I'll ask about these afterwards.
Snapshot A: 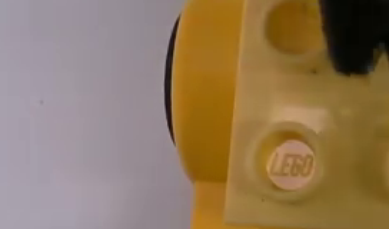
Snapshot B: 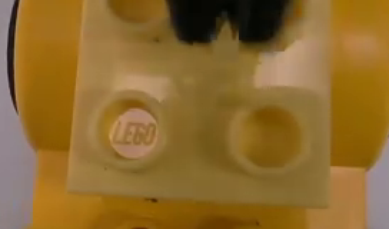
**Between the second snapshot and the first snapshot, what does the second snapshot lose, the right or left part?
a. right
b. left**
b

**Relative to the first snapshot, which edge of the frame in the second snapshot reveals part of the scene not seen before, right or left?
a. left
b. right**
b

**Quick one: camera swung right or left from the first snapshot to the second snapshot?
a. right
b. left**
a

